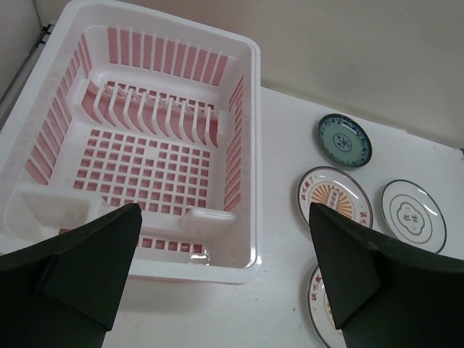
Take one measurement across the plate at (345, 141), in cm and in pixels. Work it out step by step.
Actual size: about 14.9 cm
Edge pixels: (322, 118), (366, 162)
Size in pixels = sqrt((366 - 322)^2 + (162 - 118)^2) = 62 px
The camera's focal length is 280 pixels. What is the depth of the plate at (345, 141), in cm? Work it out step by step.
Distance = focal length * actual size / size in pixels = 280 * 14.9 / 62 = 67.3 cm
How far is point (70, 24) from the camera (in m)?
0.426
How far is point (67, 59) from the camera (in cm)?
42.1
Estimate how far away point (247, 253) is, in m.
0.347
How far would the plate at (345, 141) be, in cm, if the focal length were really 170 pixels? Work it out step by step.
Distance = focal length * actual size / size in pixels = 170 * 14.9 / 62 = 40.9 cm
